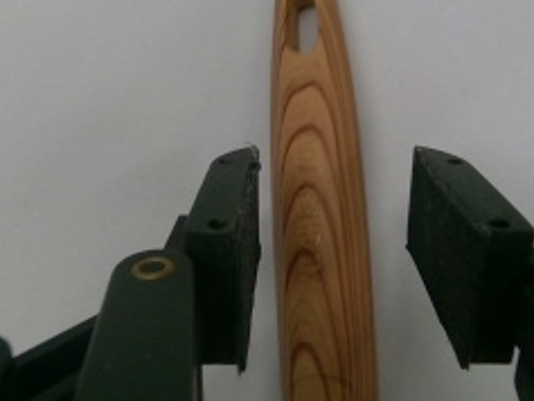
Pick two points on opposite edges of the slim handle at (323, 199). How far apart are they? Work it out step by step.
Real size: about 1.8 cm
Edge pixels: (272, 202), (362, 197)
Size in the image = sqrt((362 - 272)^2 + (202 - 197)^2) = 90 px
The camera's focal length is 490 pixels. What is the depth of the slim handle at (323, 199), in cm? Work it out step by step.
Depth = focal length * real size / size in the image = 490 * 1.8 / 90 = 9.8 cm
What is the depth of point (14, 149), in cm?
14.2
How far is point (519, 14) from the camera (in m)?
0.136
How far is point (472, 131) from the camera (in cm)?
13.0
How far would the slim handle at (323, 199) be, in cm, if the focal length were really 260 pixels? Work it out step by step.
Depth = focal length * real size / size in the image = 260 * 1.8 / 90 = 5.2 cm
